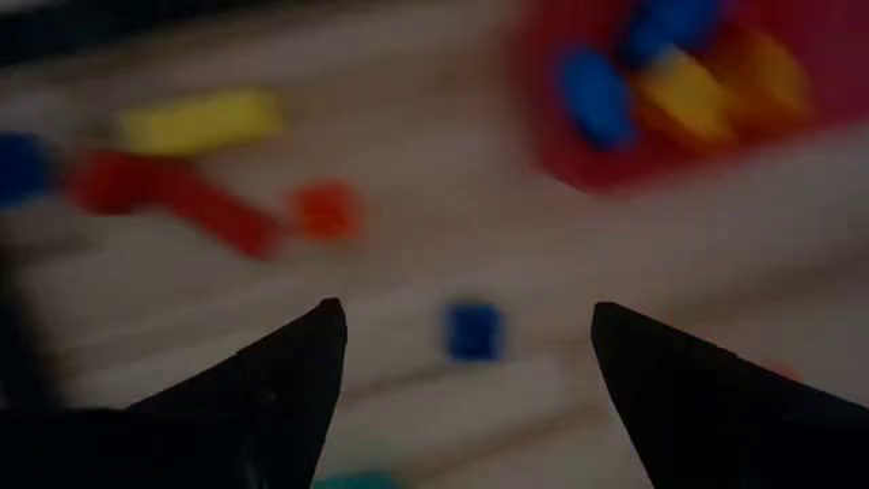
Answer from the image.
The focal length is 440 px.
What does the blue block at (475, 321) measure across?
0.036 m.
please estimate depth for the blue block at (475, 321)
0.277 m.
